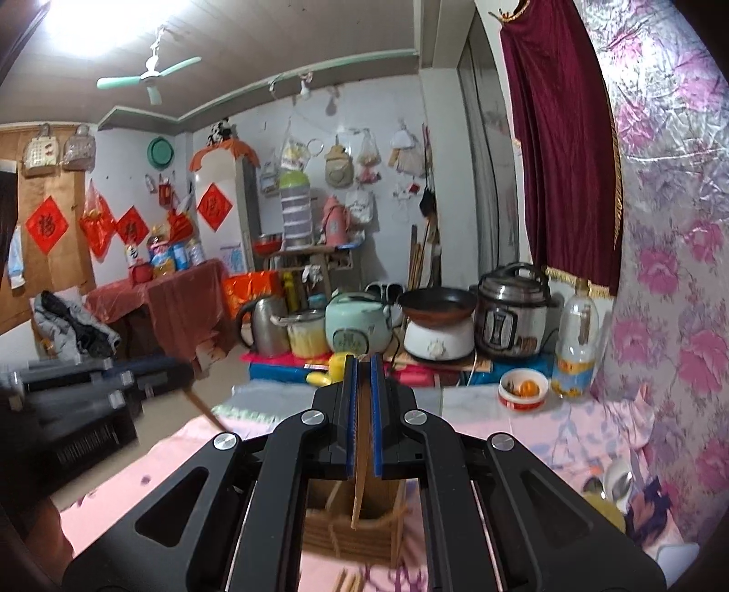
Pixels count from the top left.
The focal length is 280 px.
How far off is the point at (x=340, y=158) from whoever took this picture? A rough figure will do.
I'd say 2.2 m.
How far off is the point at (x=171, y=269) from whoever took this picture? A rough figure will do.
I'd say 1.5 m.
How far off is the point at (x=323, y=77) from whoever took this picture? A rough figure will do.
I'd say 1.8 m.
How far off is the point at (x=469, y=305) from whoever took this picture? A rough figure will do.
I'd say 0.8 m.
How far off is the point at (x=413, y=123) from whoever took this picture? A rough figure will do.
I'd say 2.0 m.
